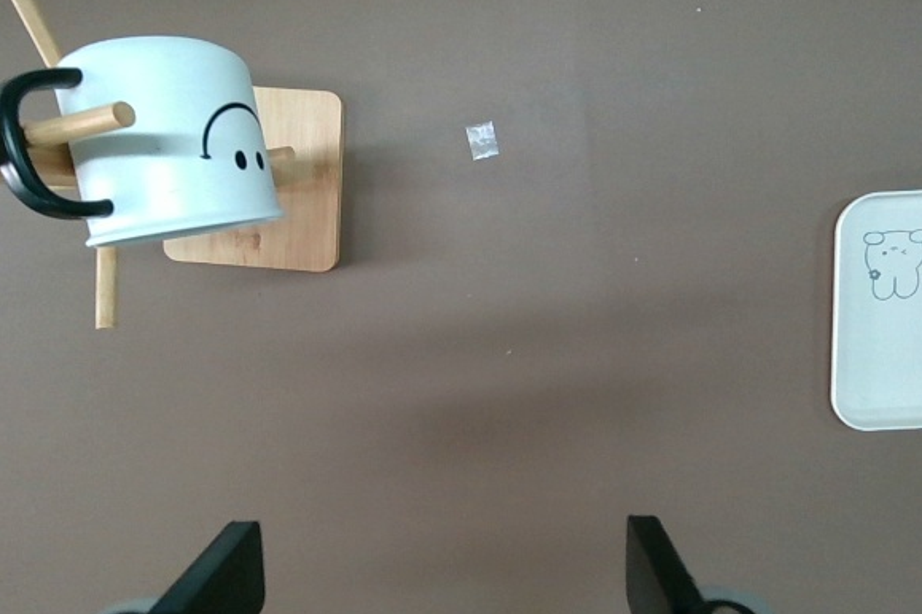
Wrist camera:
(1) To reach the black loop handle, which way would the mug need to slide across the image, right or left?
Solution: left
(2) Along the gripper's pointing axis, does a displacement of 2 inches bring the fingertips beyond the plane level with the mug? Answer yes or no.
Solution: No
